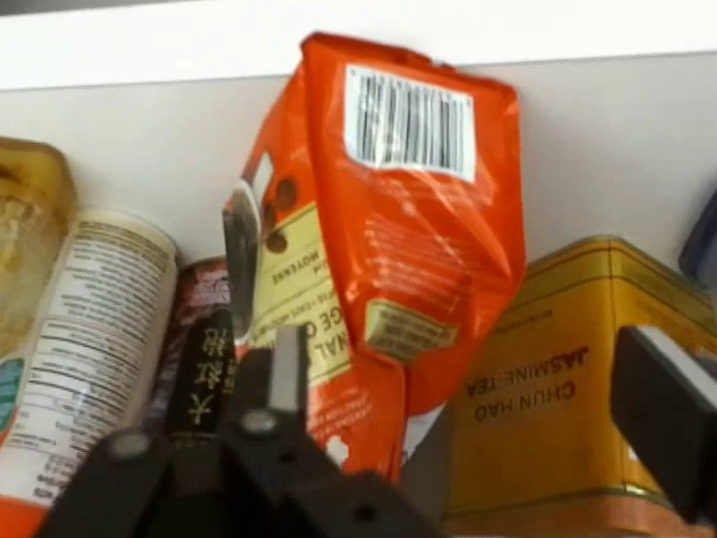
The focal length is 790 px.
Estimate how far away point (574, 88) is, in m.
0.24
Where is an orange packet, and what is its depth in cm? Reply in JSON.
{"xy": [372, 212], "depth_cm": 20.9}
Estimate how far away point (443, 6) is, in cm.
24.9
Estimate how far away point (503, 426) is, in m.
0.30
